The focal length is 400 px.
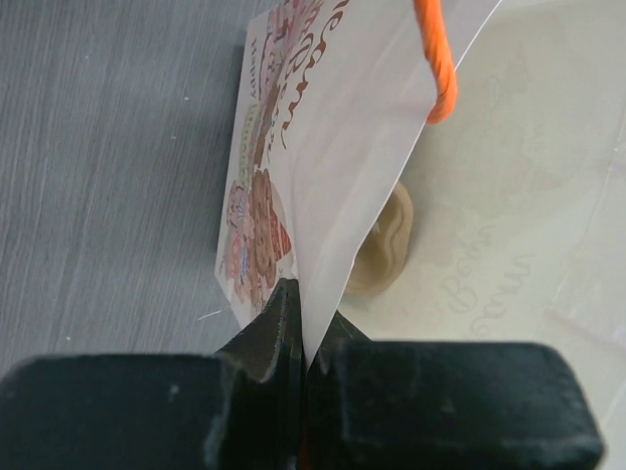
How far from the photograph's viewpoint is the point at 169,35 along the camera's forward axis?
0.319 metres

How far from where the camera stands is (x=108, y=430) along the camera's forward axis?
30 millimetres

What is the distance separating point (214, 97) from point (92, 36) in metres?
0.101

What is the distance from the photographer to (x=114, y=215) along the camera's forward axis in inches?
13.34

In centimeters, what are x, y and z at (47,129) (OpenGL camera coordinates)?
(-21.0, 8.4, -30.9)

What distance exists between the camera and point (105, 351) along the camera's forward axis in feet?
1.194

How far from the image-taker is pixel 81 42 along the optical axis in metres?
0.302

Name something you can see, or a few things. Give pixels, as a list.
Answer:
- white paper bag [330,144]

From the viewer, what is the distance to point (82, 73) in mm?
307

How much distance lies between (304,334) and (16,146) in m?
0.327

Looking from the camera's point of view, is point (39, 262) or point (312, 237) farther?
point (39, 262)

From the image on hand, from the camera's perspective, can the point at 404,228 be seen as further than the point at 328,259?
Yes

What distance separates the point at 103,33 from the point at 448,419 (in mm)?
367

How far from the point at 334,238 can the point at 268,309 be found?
27mm

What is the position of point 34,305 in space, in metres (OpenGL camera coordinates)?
(-0.241, -0.061, -0.337)

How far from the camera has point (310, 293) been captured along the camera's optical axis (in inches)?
4.22

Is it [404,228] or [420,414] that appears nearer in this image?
[420,414]

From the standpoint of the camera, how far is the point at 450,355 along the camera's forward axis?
3.5cm
